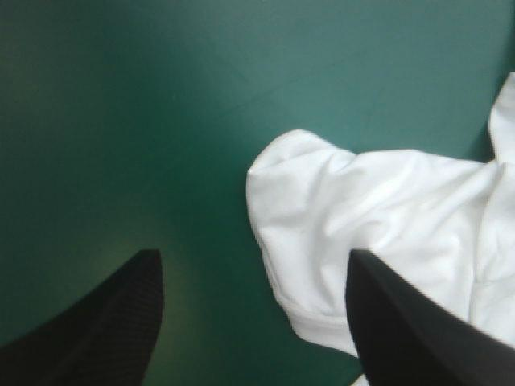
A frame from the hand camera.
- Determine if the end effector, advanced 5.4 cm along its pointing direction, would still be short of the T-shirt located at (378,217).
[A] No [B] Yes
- B
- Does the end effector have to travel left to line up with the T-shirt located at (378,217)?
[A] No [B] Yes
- A
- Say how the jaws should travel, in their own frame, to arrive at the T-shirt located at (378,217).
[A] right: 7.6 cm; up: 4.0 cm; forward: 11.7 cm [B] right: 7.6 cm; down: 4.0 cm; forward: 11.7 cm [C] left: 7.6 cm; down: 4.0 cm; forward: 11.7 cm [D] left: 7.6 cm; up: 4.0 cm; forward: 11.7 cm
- B
